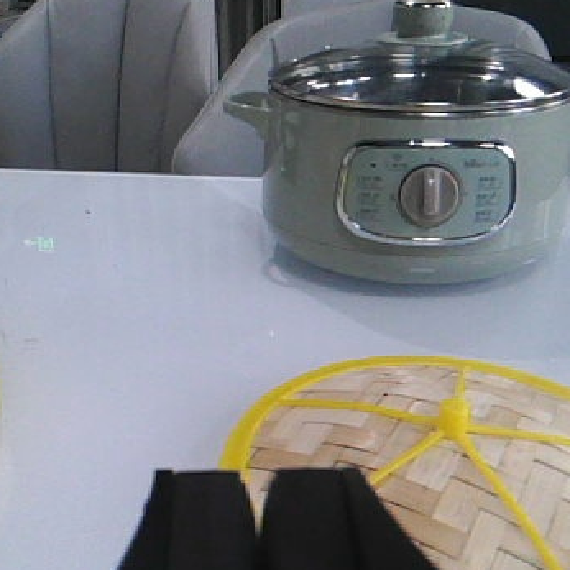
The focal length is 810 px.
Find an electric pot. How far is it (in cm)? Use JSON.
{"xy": [421, 142], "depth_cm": 54.1}
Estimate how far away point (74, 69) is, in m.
1.641
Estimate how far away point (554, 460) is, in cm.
36.7
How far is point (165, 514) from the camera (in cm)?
10.4
